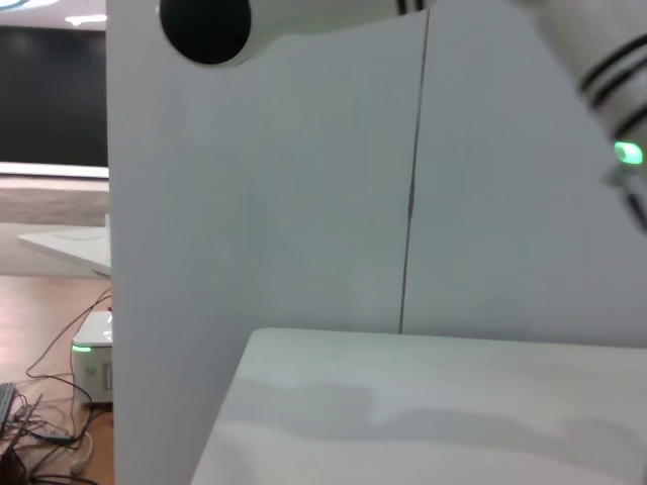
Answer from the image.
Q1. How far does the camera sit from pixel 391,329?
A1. 76.9 cm

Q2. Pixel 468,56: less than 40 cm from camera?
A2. no

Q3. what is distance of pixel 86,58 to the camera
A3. 316.6 cm

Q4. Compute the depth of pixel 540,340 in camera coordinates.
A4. 78.4 cm

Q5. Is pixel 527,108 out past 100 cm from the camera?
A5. no

